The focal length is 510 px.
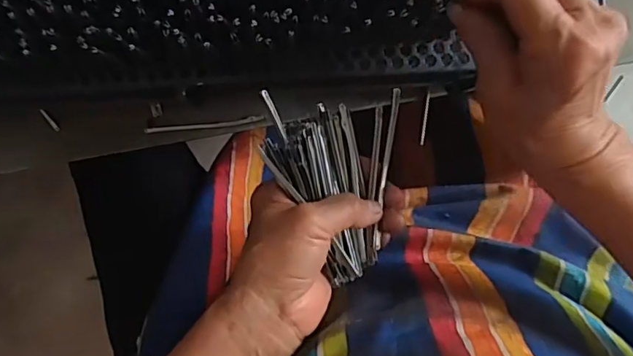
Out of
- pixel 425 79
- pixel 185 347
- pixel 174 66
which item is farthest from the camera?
pixel 425 79

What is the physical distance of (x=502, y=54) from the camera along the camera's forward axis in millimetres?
279

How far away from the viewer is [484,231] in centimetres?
44.2

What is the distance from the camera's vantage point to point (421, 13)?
33.3 centimetres

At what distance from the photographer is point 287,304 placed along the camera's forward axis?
11.93 inches

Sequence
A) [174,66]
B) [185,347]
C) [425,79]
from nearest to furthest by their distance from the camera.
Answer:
[185,347]
[174,66]
[425,79]

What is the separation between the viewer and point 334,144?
335 mm

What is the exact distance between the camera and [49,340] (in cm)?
92.2

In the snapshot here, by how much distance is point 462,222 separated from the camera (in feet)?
1.446

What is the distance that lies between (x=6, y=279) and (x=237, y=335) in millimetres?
817

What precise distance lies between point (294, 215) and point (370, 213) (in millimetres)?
51

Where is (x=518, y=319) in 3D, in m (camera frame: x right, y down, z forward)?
(0.123, 0.087, 0.333)

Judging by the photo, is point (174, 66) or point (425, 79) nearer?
point (174, 66)

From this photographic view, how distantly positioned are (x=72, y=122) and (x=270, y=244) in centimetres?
24.0

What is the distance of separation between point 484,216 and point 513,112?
0.558 ft

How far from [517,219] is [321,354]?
0.728ft

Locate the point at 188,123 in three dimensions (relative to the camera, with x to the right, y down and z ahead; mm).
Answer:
(-116, -49, 444)

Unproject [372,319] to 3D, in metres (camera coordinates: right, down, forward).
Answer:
(0.032, 0.085, 0.320)

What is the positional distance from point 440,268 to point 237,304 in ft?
0.545

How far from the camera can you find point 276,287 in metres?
0.298

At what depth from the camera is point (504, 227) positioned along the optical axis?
44.4 cm
